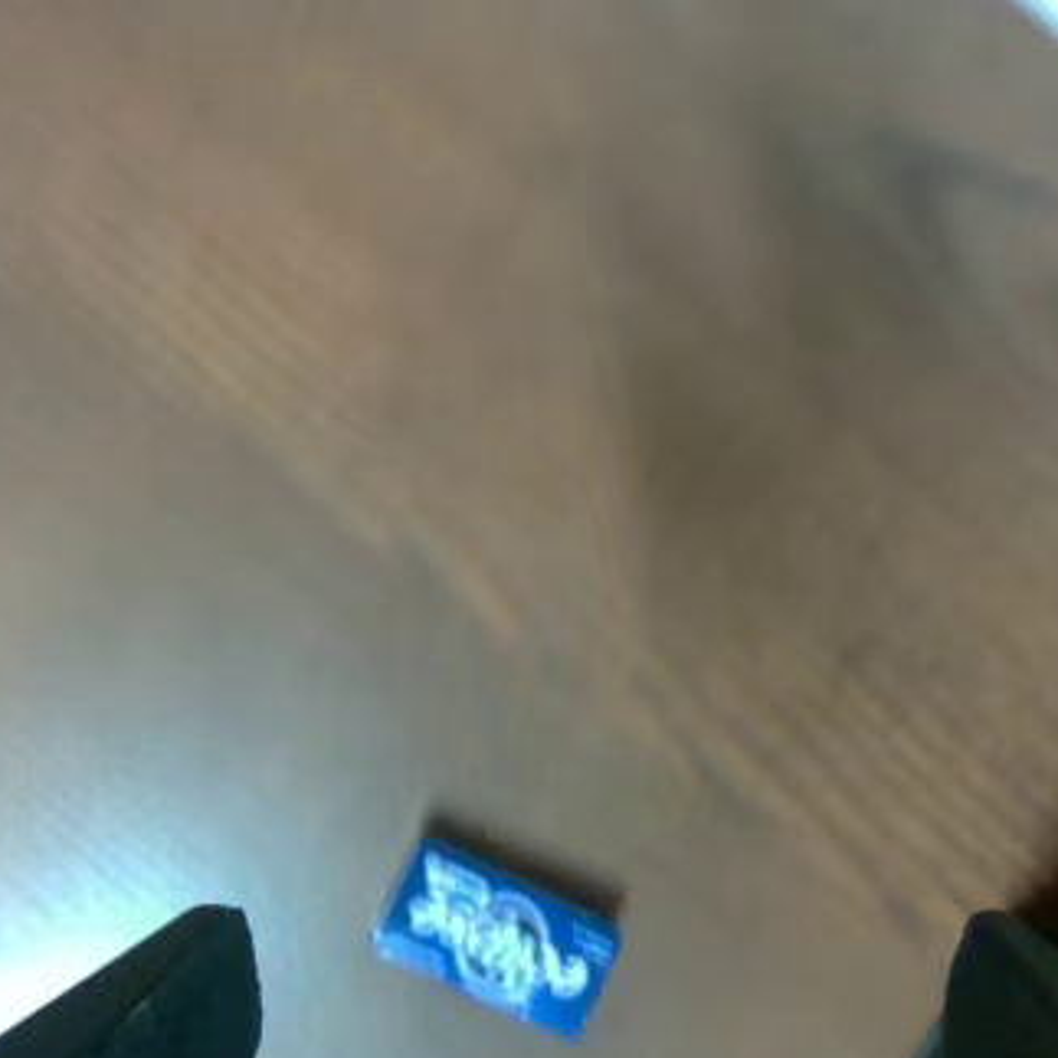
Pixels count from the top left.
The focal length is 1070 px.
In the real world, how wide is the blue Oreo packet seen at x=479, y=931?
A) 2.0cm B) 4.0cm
B) 4.0cm
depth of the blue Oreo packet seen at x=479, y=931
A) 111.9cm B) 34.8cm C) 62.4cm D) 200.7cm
B) 34.8cm
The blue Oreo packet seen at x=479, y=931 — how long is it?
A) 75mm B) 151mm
A) 75mm
